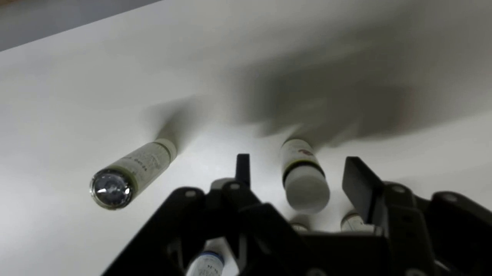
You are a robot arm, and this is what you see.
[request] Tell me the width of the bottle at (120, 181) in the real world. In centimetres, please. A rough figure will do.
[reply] 2 cm
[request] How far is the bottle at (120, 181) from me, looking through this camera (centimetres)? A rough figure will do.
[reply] 15 cm
